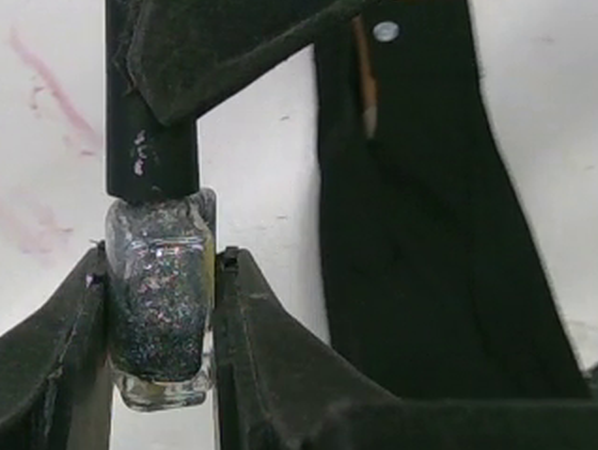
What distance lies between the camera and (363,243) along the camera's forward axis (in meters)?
0.401

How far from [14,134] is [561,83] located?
0.335 metres

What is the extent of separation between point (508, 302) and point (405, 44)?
0.148 m

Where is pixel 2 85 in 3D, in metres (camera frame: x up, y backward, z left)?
(0.085, -0.430, 0.182)

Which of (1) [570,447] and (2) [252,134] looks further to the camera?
(2) [252,134]

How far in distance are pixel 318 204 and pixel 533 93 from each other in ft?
0.507

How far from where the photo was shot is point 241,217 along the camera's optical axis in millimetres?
431

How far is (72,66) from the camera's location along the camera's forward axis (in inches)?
17.20

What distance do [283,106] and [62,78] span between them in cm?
13.6

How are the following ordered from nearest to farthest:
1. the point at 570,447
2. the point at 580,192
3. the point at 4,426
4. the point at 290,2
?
the point at 570,447 < the point at 4,426 < the point at 290,2 < the point at 580,192

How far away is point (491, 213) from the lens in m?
0.404

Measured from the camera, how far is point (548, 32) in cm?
47.2

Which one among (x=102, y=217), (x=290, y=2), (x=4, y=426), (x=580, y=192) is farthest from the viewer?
(x=580, y=192)

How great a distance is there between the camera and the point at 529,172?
1.489 feet

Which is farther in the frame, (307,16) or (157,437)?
(157,437)

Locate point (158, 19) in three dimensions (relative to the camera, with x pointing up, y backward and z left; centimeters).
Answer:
(3.1, -10.9, 2.1)

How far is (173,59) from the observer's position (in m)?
0.112

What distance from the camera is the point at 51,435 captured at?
80mm

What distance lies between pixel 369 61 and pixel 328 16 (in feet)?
1.004

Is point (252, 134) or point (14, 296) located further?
point (252, 134)

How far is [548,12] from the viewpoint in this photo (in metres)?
0.474

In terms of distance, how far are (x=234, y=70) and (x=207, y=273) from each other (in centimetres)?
3.2

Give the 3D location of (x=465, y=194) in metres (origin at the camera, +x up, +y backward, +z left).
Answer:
(0.017, -0.403, -0.087)
